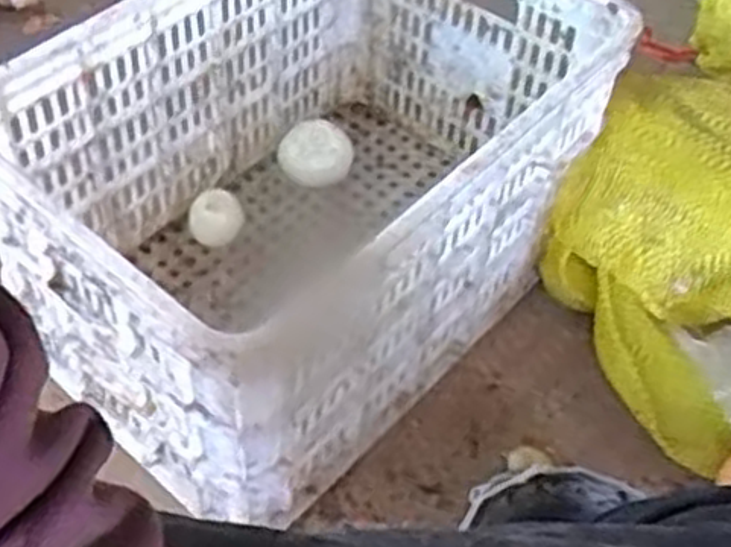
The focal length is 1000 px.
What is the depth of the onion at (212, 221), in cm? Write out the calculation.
Opposite edges: (214, 187), (214, 248)
Real size ≈ 6.2 cm
Apparent size = 248 - 187 = 61 px
Depth = focal length * real size / apparent size = 1000 * 6.2 / 61 = 101.6 cm
